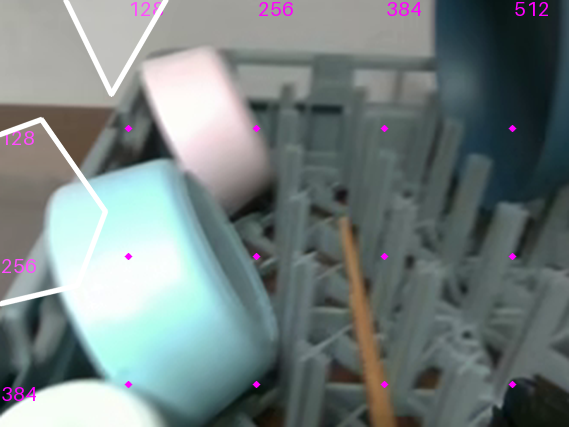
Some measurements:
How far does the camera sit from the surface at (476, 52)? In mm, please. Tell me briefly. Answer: Close to 394 mm.
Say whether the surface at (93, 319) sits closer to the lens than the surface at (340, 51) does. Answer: yes
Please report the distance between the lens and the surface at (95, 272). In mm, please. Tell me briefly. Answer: Maybe 182 mm.
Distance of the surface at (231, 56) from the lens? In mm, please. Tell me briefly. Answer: 455 mm or so.
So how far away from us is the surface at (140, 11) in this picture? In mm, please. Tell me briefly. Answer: About 548 mm.
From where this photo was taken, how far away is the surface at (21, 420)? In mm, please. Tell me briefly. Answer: Its depth is about 150 mm.
